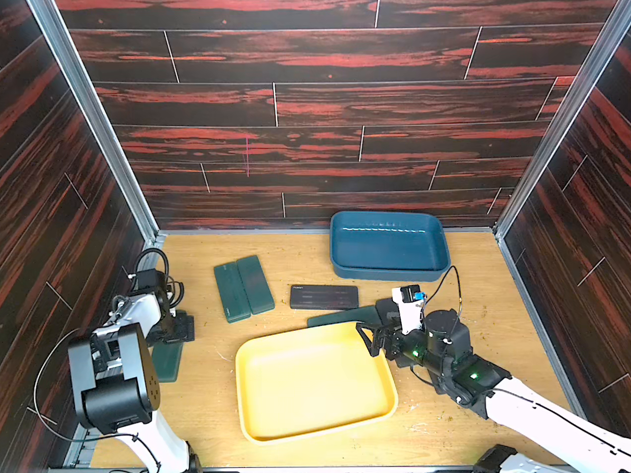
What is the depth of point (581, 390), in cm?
90.3
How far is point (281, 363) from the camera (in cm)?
91.2
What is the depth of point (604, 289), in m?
0.82
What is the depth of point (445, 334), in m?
0.59
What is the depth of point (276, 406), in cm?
87.5
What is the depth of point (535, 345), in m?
0.97
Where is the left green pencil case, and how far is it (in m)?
(233, 294), 1.044 m
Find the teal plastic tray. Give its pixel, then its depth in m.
(396, 247), 1.212 m
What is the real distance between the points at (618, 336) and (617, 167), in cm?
36.4
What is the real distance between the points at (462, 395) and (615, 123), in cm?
69.7
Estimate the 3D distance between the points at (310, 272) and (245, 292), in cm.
20.7
